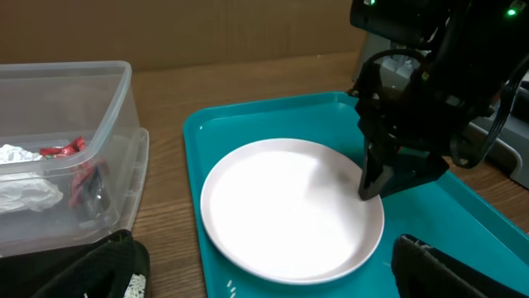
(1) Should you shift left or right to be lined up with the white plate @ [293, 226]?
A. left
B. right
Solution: B. right
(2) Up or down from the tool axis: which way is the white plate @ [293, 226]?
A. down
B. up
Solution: A. down
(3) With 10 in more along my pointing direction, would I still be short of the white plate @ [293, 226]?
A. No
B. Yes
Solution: A. No
